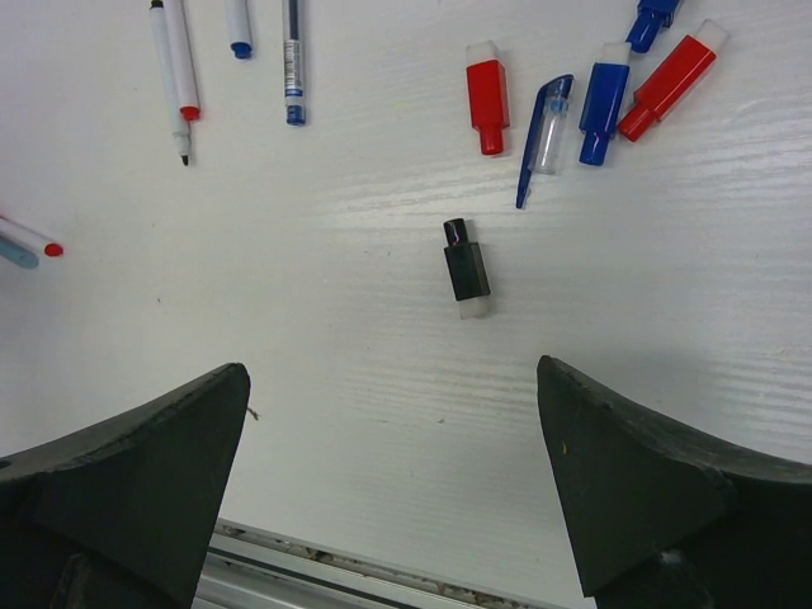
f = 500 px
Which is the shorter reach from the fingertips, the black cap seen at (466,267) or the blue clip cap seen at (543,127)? black cap
